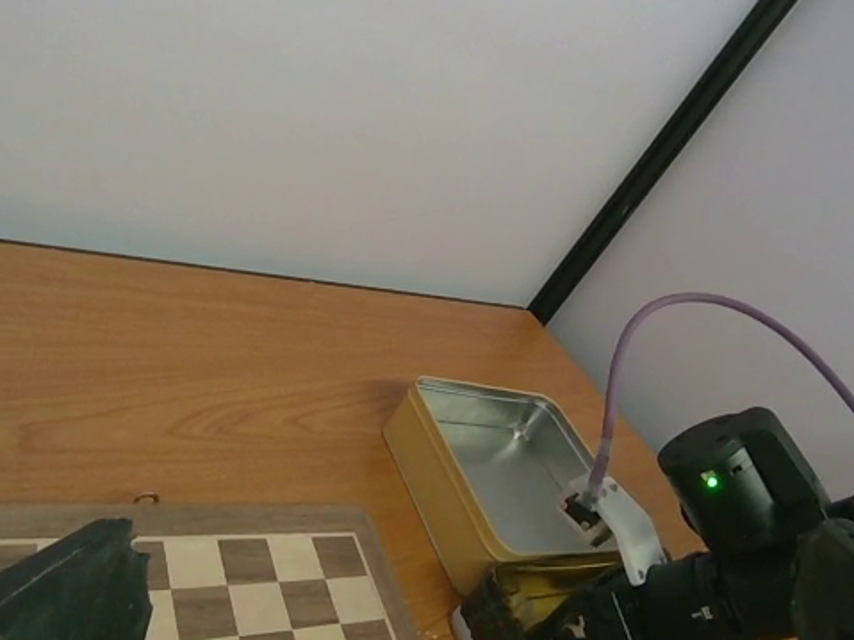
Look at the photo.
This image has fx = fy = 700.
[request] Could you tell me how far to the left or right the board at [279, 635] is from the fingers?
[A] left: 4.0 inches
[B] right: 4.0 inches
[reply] A
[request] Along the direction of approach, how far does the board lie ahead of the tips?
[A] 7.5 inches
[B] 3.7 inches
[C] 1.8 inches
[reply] A
